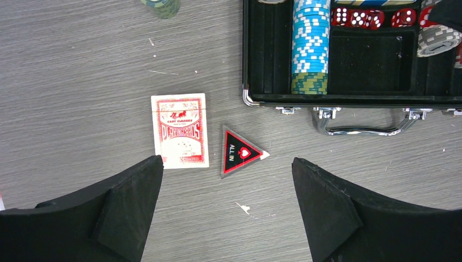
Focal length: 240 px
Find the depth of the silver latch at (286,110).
26.7 centimeters

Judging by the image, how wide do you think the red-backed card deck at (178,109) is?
6.5 centimeters

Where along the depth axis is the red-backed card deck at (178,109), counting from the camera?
28.5 centimeters

